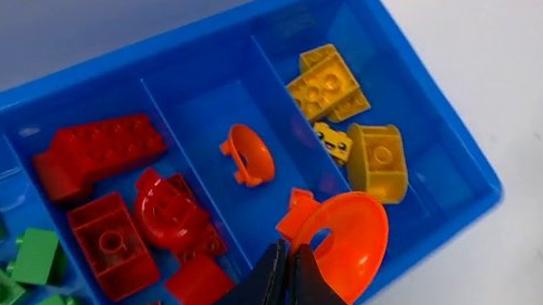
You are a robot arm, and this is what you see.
<question>If the orange disc-shaped lego @ column 250, row 155 were shoved sideways into the small red lego @ column 124, row 268, which side of the orange disc-shaped lego @ column 250, row 155 would take the hit, right or left, as the camera sees it? Answer in JSON.</question>
<answer>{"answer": "left"}</answer>
<question>Suppose a straight sweep across the picture passes the small red lego @ column 124, row 268 and then the orange disc-shaped lego @ column 250, row 155. Does it end on the right or left side? Answer in JSON.</question>
<answer>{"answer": "right"}</answer>
